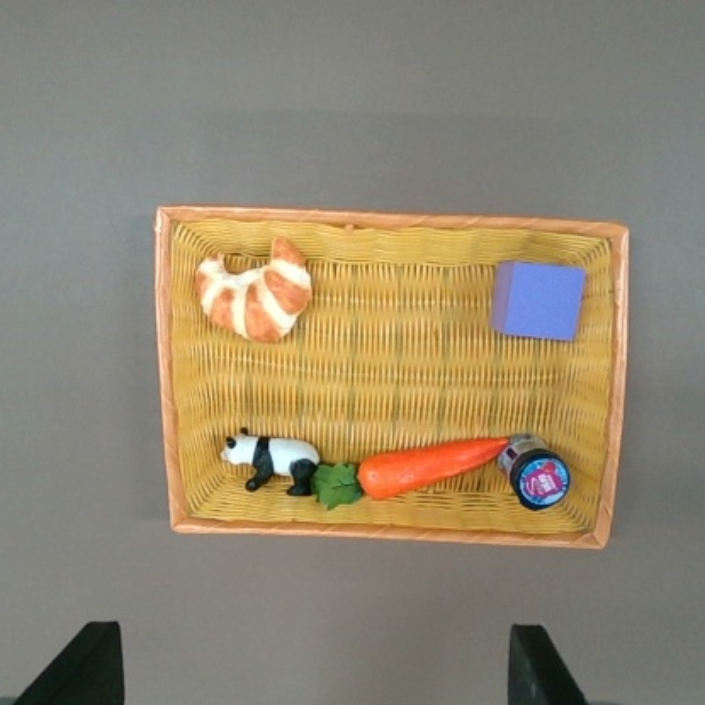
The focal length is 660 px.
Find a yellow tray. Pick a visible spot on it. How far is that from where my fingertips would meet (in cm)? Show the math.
Where the fingertips would meet: at (315, 663), depth ≈ 16.4 cm
Yellow tray: at (394, 360), depth ≈ 62.1 cm
Forward = object depth - fingertip depth = 62.1 - 16.4 = 45.7 cm
Right of the fingertips ≈ 4.6 cm
Down from the fingertips ≈ -11.3 cm
Straight-line distance = √(forward² + right² + down²) = √(45.7² + 4.6² + (-11.3)²) = 47.3 cm
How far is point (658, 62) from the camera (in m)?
0.58
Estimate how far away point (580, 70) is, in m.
0.58
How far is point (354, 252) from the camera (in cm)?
59.0
